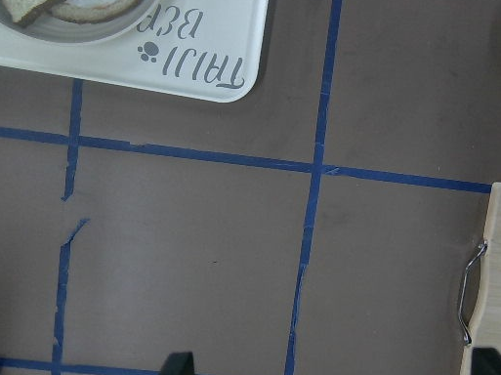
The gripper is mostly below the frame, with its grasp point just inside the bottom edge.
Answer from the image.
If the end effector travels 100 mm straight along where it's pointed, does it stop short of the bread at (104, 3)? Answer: yes
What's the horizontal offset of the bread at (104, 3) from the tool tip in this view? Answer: left 7.6 in
